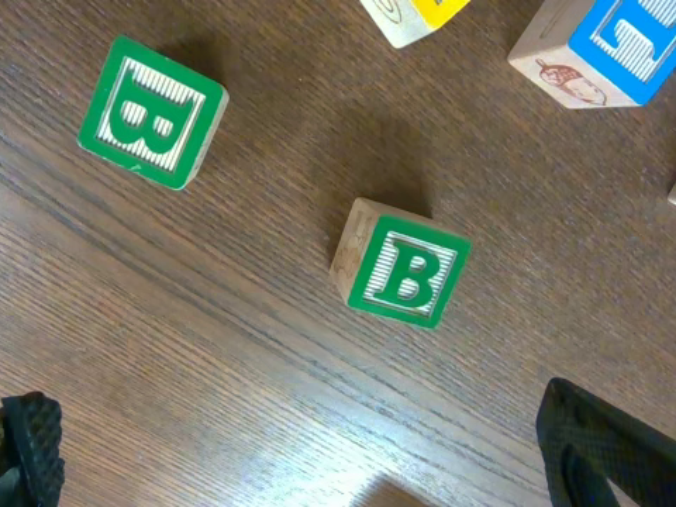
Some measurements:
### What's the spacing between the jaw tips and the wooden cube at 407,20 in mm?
110

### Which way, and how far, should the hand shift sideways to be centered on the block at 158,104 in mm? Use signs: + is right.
-33

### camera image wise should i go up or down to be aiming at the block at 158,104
up

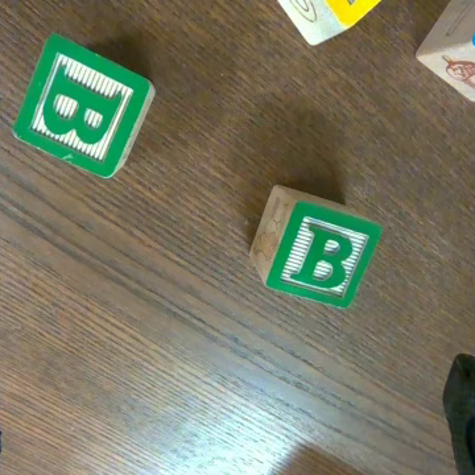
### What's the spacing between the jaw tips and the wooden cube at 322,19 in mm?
109

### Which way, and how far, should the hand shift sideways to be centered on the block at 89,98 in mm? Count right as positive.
-32

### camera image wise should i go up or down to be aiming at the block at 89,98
up

